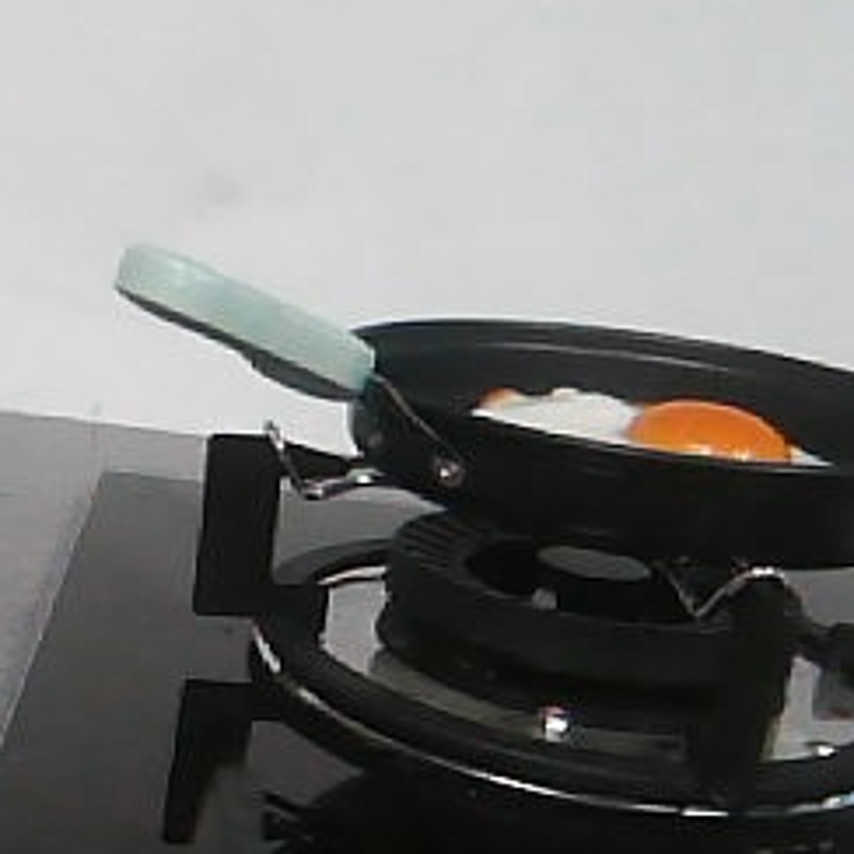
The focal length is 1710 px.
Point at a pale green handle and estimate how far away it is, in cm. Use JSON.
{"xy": [239, 320], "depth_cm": 36.1}
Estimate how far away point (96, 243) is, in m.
0.714
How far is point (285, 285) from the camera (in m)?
0.717
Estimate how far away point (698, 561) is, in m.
0.388
